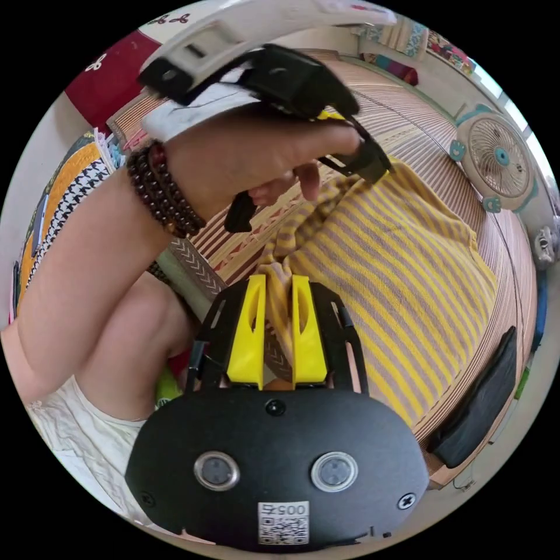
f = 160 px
Operator: what is distance of point (x=269, y=420) to the camera
No need to be exact. Don't use digits.
Robot: Four centimetres
Operator: What's the distance to point (x=263, y=417) from the camera position? No need to be exact. Don't use digits.
Robot: Four centimetres
Operator: the depth at point (x=242, y=419)? No need to be exact. Don't use digits.
Robot: Four centimetres
